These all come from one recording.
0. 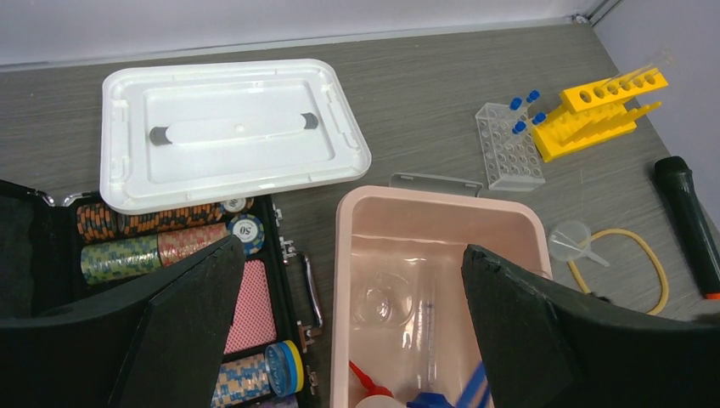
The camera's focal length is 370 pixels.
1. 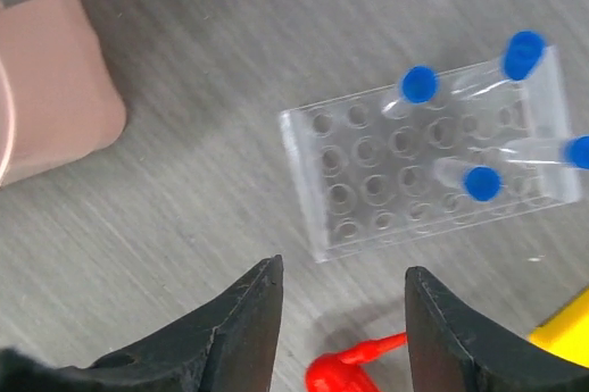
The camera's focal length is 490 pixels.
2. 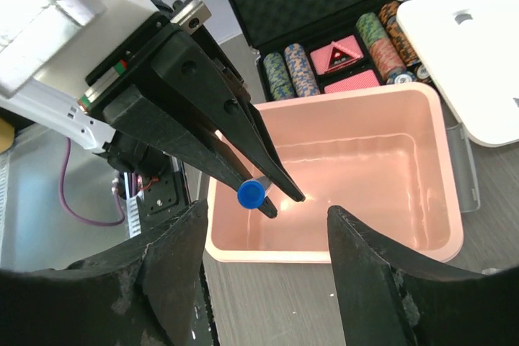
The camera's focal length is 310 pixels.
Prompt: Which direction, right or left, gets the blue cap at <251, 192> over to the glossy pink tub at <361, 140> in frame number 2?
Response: right

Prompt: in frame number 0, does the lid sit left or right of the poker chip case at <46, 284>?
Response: right

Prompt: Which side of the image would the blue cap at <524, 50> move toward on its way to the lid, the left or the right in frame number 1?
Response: left

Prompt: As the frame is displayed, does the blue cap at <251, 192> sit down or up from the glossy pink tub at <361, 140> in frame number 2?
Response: down

